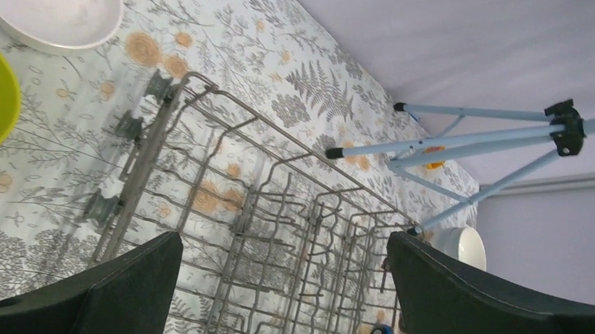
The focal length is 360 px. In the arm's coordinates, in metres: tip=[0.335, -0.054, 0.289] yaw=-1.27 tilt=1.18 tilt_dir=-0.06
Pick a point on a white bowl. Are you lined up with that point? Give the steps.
White bowl: at (62, 20)
Where the gripper would land, going straight down: (109, 243)
Error right in the picture ≈ -0.065 m
Error up in the picture ≈ 0.215 m
Picture right, in the arm's axes = (cos(yaw), sin(yaw)) = (cos(-1.27), sin(-1.27)) = (0.296, -0.955)
Picture up, in the arm's axes = (-sin(yaw), cos(yaw)) = (0.955, 0.296)
Move = error right · picture right + error up · picture up = -0.065 · (0.296, -0.955) + 0.215 · (0.955, 0.296) = (0.186, 0.126) m
Target = tip + move = (0.335, -0.054) + (0.186, 0.126) = (0.521, 0.072) m
Distance to move = √(0.186² + 0.126²) = 0.225 m
Lined up (within 0.02 m)? 0.225 ≥ 0.02, so no
